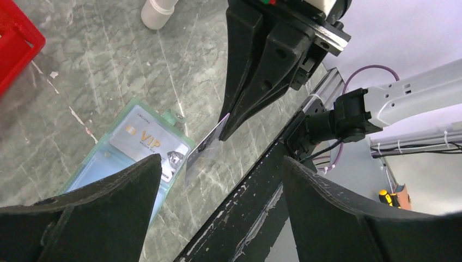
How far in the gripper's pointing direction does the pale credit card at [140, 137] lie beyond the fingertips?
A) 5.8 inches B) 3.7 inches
B)
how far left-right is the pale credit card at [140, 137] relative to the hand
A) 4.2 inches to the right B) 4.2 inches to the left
B)
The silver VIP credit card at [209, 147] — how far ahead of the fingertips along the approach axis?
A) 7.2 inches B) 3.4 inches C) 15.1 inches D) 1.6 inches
D)
